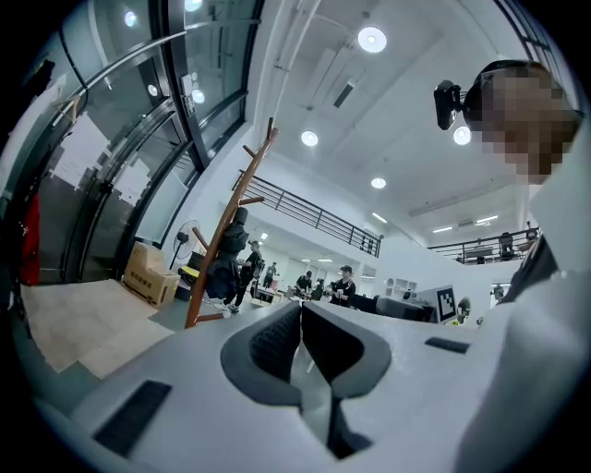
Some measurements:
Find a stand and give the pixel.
x=216, y=245
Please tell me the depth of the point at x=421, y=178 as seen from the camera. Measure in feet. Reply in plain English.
From the viewpoint of this photo, the point at x=421, y=178 is 12.4ft away.
